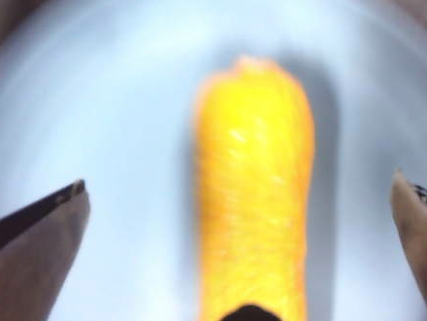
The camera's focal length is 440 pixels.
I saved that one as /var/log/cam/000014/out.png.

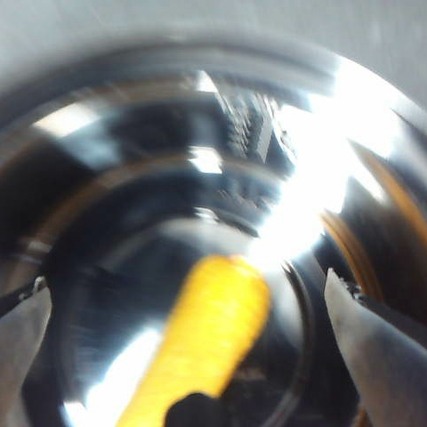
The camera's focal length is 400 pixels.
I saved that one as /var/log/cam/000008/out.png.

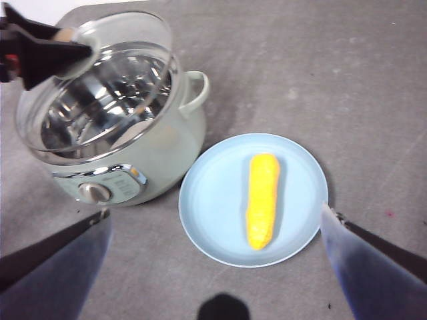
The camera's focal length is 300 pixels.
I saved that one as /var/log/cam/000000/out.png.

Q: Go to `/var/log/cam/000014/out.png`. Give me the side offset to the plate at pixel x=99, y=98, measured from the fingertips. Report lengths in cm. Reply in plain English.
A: About 5.8 cm left, I think.
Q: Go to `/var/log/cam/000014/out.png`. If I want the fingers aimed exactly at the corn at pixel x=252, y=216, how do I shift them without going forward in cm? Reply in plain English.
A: Go 0.3 cm right and 0.3 cm down.
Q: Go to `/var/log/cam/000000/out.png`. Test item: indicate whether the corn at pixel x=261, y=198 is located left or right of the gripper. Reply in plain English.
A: It's right for the corn at pixel x=261, y=198.
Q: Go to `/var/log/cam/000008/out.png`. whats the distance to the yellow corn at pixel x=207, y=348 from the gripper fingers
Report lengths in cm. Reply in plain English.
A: About 5.1 cm straight-line.
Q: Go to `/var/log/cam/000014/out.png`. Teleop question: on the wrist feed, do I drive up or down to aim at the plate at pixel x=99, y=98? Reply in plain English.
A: Should be up.
